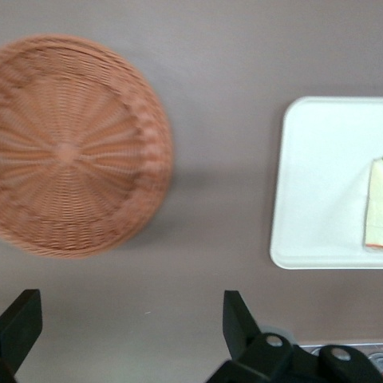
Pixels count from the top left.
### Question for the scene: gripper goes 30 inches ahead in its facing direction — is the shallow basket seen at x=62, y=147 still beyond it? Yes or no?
No

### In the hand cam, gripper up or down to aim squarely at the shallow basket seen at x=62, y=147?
Up

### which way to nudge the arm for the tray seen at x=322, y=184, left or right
Right

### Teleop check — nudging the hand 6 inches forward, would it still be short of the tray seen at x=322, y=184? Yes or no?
Yes

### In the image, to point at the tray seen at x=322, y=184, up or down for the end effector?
Up

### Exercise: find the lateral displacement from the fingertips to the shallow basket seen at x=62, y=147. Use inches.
4.9 inches to the left

